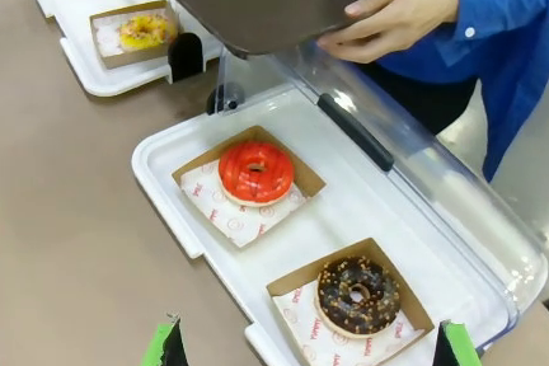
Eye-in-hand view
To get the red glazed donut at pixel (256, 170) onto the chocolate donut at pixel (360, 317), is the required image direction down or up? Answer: Down.
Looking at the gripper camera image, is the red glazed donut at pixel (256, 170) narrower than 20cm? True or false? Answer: True.
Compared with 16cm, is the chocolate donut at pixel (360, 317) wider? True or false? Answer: False.
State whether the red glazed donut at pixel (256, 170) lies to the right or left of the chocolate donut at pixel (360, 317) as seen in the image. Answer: Left.
